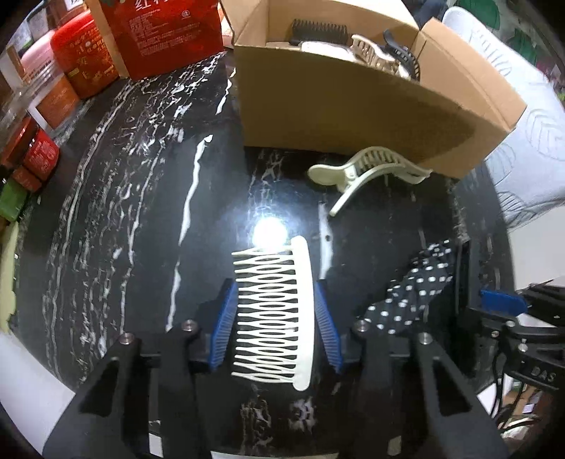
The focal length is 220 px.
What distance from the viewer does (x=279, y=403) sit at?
0.11 metres

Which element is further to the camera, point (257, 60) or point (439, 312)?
point (439, 312)

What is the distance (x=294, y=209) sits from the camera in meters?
0.16

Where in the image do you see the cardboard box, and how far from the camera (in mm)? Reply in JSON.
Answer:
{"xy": [346, 105], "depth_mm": 127}

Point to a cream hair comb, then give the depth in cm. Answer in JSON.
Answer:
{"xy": [278, 314], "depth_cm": 12.7}

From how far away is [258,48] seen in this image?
0.302 feet

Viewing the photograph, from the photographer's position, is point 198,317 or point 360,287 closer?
point 198,317

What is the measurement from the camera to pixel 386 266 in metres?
0.15

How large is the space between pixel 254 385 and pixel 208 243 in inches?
4.22

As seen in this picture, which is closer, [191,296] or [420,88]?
[420,88]

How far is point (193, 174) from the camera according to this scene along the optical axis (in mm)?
173

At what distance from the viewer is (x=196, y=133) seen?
19.1cm

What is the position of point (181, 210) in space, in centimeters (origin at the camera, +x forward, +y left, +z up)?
(16.2, 7.4, 1.4)

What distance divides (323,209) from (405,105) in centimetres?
9.9

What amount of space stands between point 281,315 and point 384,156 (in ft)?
0.47

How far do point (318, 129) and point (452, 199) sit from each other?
0.523 feet

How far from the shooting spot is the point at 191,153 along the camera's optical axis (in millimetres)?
182

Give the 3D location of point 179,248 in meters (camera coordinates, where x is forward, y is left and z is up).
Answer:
(0.151, 0.071, -0.015)

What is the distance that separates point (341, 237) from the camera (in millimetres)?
156
